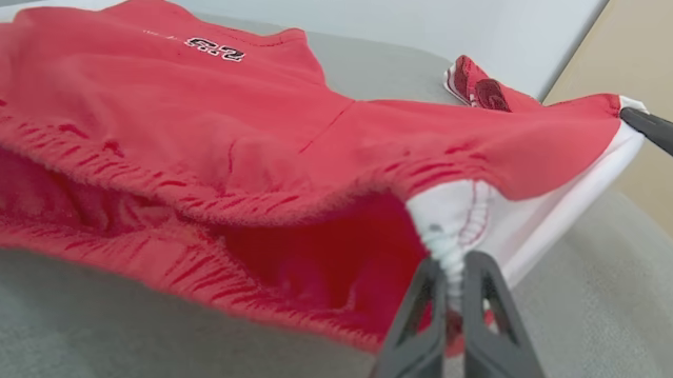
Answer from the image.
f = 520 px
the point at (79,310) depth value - 18.9 cm
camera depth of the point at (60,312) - 18.6 cm
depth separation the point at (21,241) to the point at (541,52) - 90.4 cm
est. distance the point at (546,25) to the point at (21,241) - 106.8 cm
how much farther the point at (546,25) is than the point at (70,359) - 86.3 cm
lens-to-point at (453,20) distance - 86.7 cm
